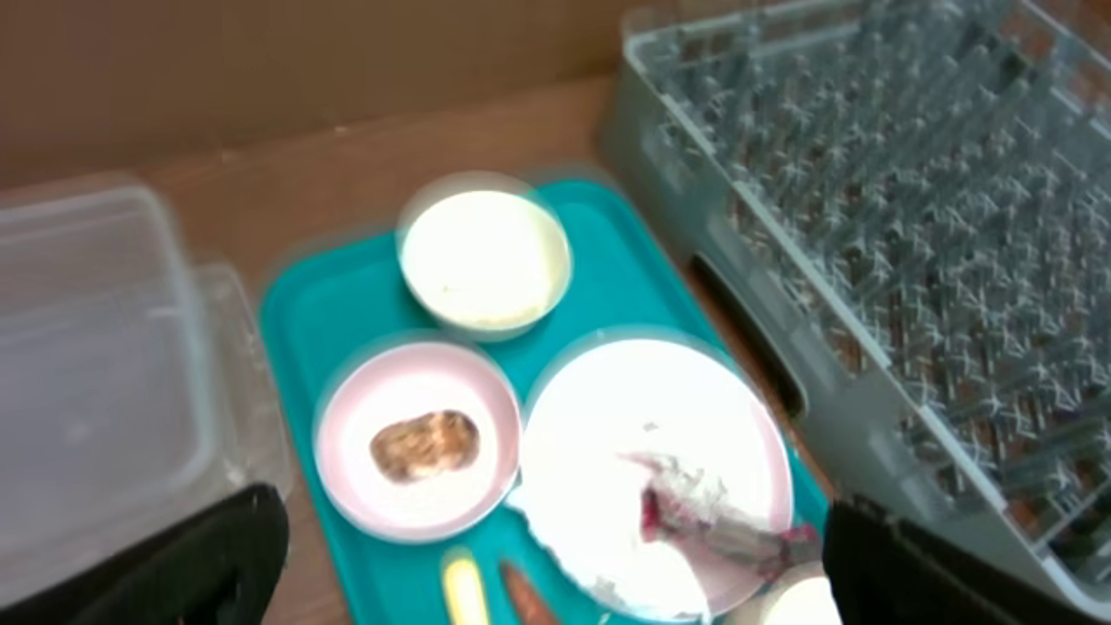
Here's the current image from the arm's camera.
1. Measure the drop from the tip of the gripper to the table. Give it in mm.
286 millimeters
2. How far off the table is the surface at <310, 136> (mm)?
0 millimeters
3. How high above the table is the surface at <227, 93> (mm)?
45 millimeters
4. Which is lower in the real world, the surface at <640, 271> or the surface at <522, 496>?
The surface at <640, 271>
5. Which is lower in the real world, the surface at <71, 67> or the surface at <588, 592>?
The surface at <588, 592>
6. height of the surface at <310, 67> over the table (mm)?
56 millimeters
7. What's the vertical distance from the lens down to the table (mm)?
385 millimeters
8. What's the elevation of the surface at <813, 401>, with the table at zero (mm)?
27 millimeters
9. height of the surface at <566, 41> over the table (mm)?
39 millimeters
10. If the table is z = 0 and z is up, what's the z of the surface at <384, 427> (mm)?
28 millimeters
